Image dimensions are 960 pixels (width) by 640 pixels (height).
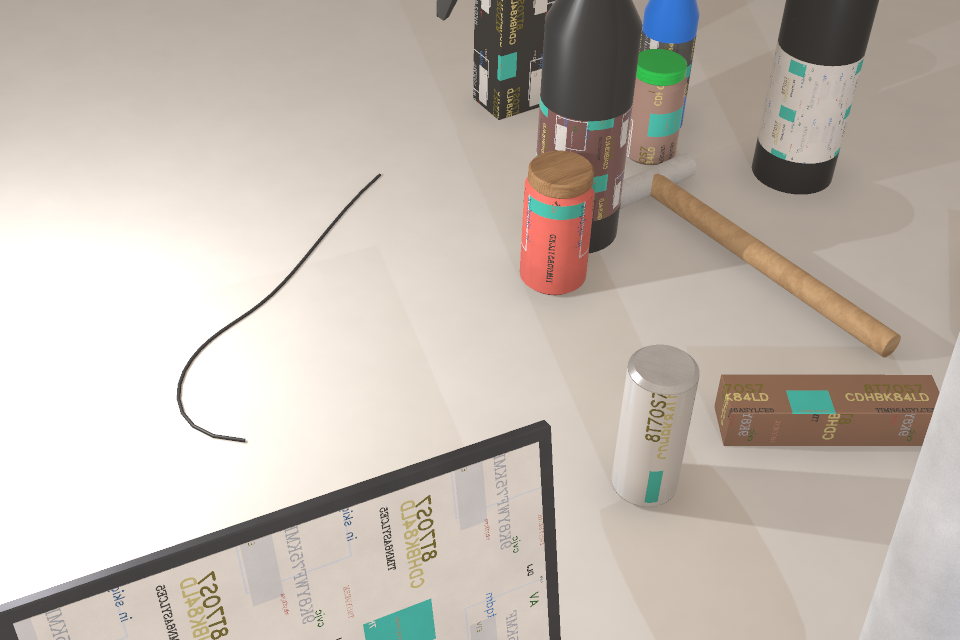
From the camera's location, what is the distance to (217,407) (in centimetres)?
101.6

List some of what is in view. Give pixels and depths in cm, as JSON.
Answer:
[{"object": "box", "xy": [825, 409], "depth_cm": 97.4}, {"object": "hammer", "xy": [755, 251], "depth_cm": 116.2}]

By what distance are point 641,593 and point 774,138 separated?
0.574 m

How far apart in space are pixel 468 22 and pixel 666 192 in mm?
462

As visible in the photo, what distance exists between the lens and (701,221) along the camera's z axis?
120.6cm

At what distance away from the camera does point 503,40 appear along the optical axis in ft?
4.297

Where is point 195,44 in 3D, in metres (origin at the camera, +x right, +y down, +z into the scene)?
(-0.360, -0.348, 1.496)

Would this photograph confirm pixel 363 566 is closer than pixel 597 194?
Yes

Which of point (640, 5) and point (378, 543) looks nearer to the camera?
point (378, 543)

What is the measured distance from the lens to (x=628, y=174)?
51.11 inches

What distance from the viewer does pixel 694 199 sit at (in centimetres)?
122.1

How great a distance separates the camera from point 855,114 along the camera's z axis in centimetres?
140.4

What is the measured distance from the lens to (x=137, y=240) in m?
1.190

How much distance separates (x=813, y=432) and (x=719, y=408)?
0.079 m

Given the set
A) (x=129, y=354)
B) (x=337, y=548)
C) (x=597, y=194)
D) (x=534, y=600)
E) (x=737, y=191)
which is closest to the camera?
(x=337, y=548)

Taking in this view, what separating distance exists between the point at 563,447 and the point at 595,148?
0.964 feet

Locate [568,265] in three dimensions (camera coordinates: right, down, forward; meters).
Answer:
(0.083, -0.051, 1.110)

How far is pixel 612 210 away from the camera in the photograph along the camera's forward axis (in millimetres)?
1171
